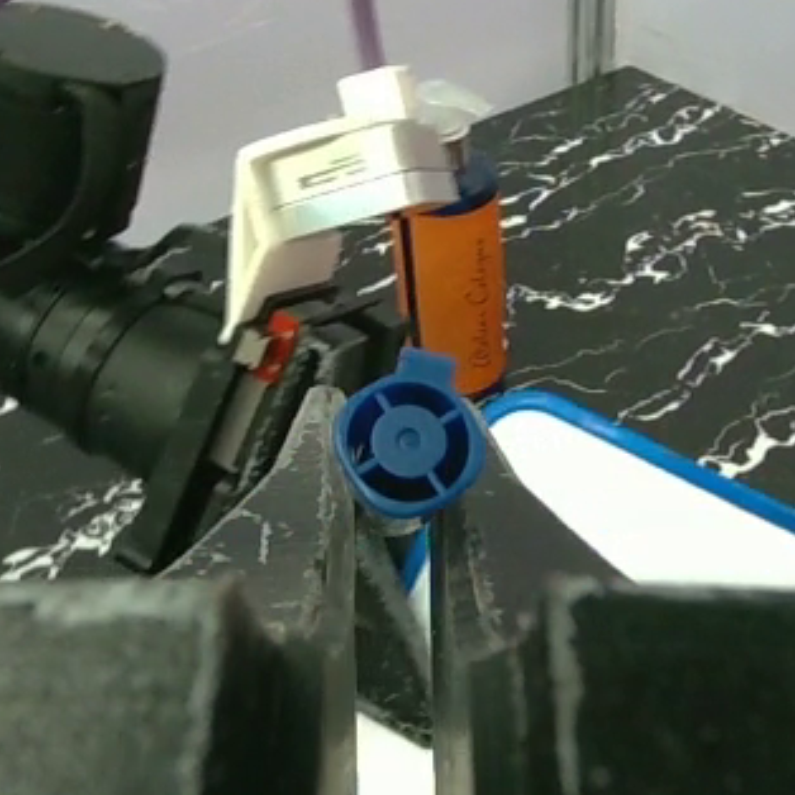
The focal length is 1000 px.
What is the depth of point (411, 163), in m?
0.264
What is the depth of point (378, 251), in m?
0.680
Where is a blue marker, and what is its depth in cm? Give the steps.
Location: (411, 444)
Edges: (346, 470), (470, 407)
Apparent span = √((470 - 346)² + (470 - 407)²) = 139 px
True span ≈ 1.4 cm
Distance from the camera = focal length × true span / apparent span = 1000 × 1.4 / 139 = 10.1 cm
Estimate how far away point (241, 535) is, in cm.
9.1
